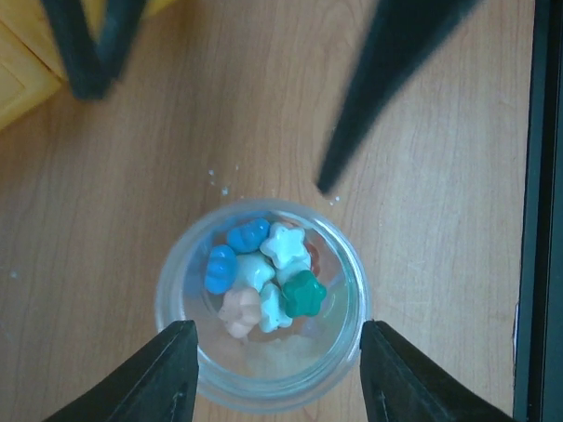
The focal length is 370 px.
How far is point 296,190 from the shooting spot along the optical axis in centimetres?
23.7

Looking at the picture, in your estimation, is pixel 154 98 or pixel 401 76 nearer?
pixel 401 76

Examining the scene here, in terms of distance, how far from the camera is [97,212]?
23.3cm

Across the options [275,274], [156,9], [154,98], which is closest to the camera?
[275,274]

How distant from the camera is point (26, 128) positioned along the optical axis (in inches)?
9.28

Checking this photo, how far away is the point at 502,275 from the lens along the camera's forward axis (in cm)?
23.6

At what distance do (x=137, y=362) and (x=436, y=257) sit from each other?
0.693 ft

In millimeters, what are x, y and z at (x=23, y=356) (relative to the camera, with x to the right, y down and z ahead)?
(-162, 91, 224)

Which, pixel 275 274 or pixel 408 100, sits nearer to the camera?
pixel 275 274

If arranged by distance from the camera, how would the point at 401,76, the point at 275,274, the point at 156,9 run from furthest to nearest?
the point at 156,9 → the point at 275,274 → the point at 401,76

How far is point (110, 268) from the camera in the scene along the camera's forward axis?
0.754 feet

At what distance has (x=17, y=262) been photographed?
0.23 meters

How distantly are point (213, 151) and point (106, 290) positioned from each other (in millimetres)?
112

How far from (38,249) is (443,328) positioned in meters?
0.26

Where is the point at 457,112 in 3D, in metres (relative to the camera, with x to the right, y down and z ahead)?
(0.118, -0.066, 0.245)

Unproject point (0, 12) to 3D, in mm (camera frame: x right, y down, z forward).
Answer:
(-141, -99, 180)

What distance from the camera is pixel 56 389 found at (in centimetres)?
22.3

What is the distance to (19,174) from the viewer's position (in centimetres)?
23.3

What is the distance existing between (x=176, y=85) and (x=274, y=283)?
147mm

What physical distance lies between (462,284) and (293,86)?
0.17 metres

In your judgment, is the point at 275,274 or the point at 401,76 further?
the point at 275,274

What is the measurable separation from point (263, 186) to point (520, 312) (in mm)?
186

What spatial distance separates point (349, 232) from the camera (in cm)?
23.6
